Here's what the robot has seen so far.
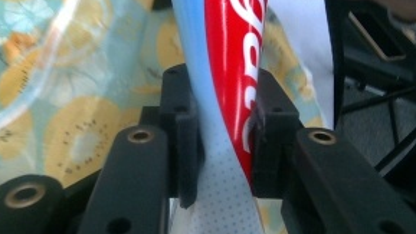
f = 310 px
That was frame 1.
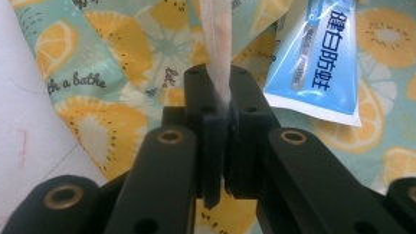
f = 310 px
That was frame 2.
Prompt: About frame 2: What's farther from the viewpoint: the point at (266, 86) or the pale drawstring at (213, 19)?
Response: Checking the point at (266, 86) against the pale drawstring at (213, 19), the farther from the camera turns out to be the point at (266, 86).

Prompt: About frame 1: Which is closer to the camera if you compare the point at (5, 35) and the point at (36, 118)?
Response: Of the point at (5, 35) and the point at (36, 118), the one in front from the camera's view is the point at (36, 118).

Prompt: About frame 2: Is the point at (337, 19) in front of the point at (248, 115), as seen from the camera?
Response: Nope.

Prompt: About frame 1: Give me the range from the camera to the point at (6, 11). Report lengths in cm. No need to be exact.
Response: The point at (6, 11) sits 26 cm from the camera.

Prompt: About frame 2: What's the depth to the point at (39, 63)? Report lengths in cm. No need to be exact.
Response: The point at (39, 63) lies at roughly 15 cm from the camera.

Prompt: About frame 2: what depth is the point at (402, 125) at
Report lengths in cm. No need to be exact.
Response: The depth at the point at (402, 125) is 19 cm.

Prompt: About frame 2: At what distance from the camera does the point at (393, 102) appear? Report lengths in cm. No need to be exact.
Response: Measured from the camera, the point at (393, 102) is 19 cm away.

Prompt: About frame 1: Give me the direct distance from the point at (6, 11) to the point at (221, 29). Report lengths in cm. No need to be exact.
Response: The real-world distance between the point at (6, 11) and the point at (221, 29) is approximately 26 cm.

